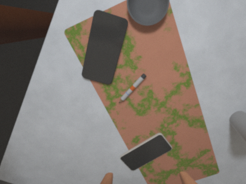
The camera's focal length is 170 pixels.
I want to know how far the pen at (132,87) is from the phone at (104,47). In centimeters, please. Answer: 11.2 cm
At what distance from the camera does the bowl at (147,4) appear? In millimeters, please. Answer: 329 mm
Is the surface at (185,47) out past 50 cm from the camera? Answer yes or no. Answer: no
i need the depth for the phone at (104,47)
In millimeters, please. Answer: 358 mm
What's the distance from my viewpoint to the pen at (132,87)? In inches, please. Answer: 15.4 in
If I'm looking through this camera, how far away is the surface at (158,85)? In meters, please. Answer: 0.399 m
